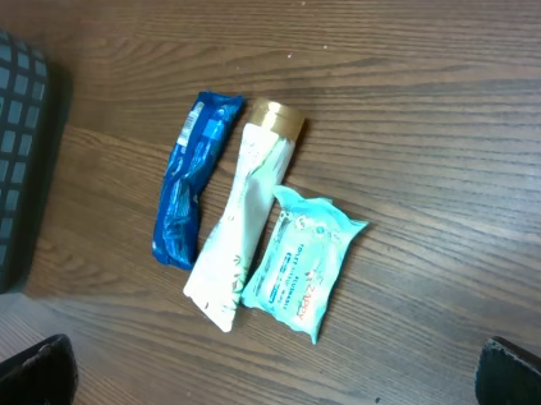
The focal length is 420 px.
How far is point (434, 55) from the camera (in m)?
0.34
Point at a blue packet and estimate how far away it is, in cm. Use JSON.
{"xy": [216, 107], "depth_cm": 41.6}
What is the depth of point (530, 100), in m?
0.31
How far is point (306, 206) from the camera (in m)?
0.35
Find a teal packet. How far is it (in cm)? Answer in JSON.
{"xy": [290, 285], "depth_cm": 35.4}
